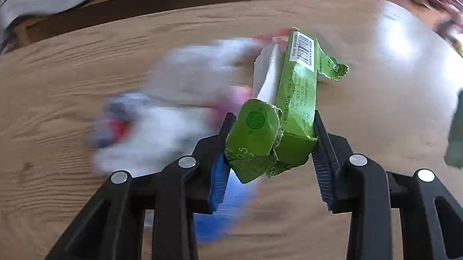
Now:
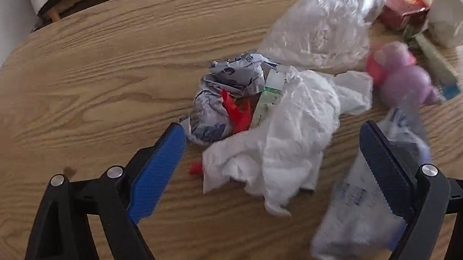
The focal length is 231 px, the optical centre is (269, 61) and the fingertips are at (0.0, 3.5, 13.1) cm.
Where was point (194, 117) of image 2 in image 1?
[96, 133]
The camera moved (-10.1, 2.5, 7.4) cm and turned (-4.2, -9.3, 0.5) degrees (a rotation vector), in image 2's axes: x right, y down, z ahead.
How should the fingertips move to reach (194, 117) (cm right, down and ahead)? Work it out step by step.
Same point in image 1: (96, 133)
Lens distortion: too large to triangulate
Depth ≈ 15.1 cm
Right of the camera ≈ -5.2 cm
Down from the camera ≈ 3.9 cm
From the fingertips = (right, down, depth) - fingertips = (-5.2, 3.9, 15.1) - (0.0, 3.5, 13.1) = (-5.2, 0.4, 2.0) cm
Would the fingertips close on that exact spot? no
